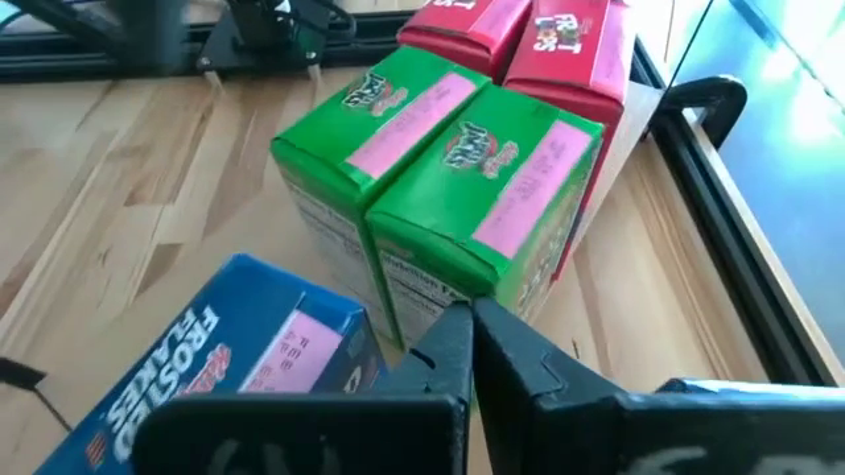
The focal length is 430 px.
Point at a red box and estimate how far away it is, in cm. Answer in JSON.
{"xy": [571, 66], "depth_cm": 15.2}
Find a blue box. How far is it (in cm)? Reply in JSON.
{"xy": [266, 335], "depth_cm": 9.5}
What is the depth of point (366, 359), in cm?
11.5
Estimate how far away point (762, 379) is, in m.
0.250
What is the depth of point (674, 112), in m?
0.360
